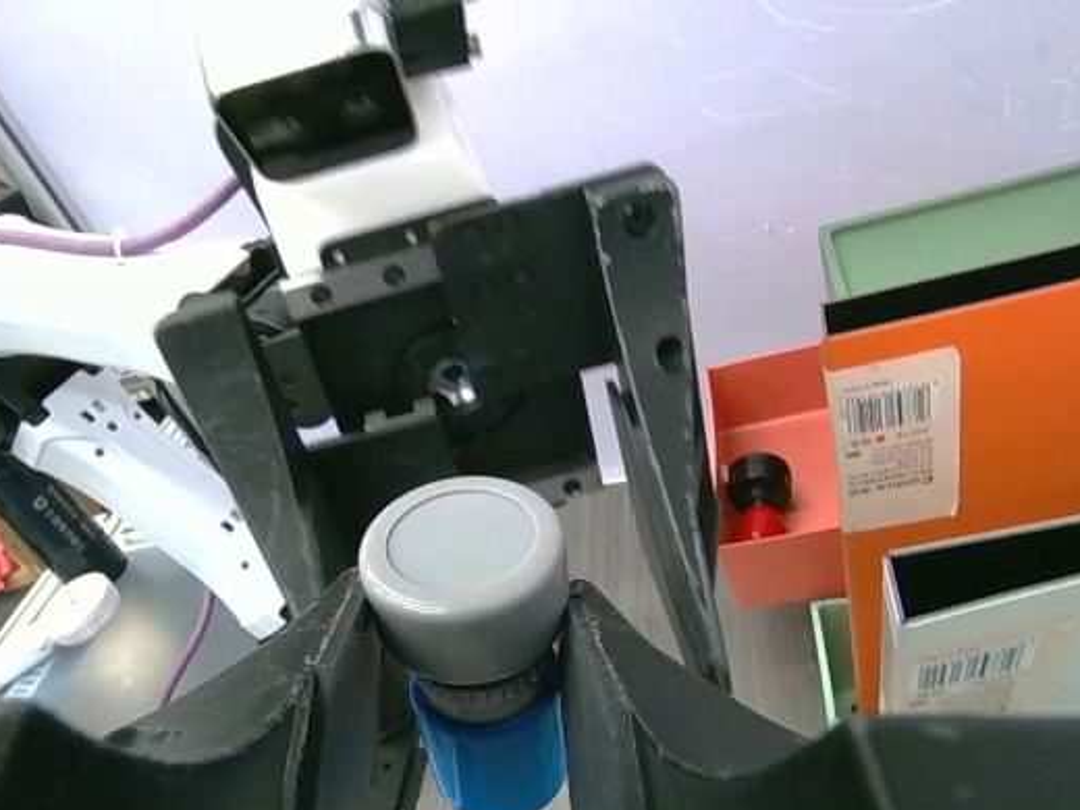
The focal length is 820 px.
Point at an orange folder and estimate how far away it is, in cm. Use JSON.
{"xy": [1056, 354], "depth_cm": 24.8}
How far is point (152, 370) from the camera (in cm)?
38.6
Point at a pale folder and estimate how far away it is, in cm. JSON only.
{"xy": [1014, 622], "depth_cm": 19.4}
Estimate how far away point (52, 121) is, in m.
0.71
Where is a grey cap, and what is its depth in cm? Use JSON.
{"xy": [466, 572], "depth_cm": 12.1}
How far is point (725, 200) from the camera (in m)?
0.63
